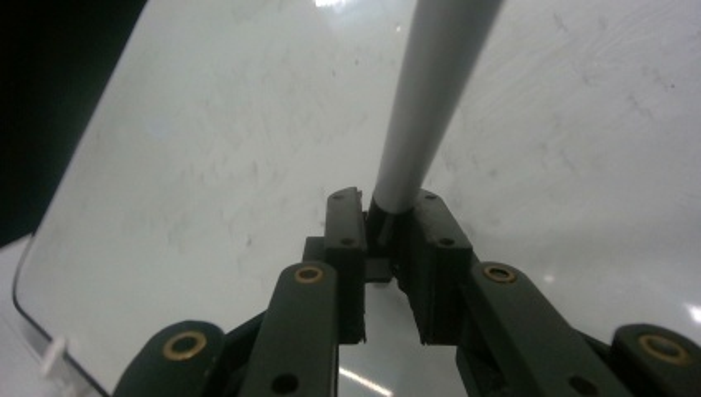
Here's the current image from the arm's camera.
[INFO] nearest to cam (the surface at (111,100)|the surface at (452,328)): The surface at (452,328)
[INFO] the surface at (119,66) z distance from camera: 31.4 centimetres
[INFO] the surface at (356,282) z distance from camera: 7.7 centimetres
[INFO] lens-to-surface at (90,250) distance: 23.1 centimetres
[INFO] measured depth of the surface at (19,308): 25.5 centimetres
